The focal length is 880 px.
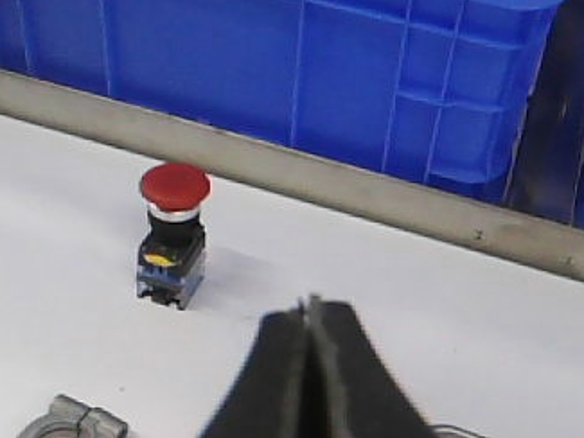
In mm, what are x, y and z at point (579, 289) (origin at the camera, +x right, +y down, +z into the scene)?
(180, 44, 562)

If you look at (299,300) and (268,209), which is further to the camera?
(268,209)

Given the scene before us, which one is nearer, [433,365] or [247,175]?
[433,365]

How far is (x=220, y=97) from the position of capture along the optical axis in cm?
59.4

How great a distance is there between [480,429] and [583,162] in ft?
0.737

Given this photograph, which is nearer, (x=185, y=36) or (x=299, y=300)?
(x=299, y=300)

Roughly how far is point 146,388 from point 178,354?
28 mm

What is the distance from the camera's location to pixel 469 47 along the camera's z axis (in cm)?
49.8

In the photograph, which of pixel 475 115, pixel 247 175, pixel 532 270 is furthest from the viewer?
pixel 247 175

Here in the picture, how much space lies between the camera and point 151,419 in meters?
0.449

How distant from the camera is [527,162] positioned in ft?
1.968

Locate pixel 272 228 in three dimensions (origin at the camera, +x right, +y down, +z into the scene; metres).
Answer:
(-0.013, 0.006, 0.578)

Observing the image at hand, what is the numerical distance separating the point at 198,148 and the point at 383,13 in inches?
6.95

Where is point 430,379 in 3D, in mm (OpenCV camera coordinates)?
(75, 86, 489)

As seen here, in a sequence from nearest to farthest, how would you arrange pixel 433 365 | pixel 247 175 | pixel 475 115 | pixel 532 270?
pixel 433 365
pixel 475 115
pixel 532 270
pixel 247 175

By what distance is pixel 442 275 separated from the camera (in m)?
0.560

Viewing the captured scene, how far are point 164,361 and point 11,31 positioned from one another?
282mm

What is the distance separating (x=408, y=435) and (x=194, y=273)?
1.432ft

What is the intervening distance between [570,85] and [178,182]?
34.0cm

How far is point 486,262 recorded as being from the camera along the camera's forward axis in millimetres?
574

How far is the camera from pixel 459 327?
523 millimetres

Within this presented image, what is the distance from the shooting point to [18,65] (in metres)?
0.640

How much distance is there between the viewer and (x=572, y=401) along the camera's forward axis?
0.488 m
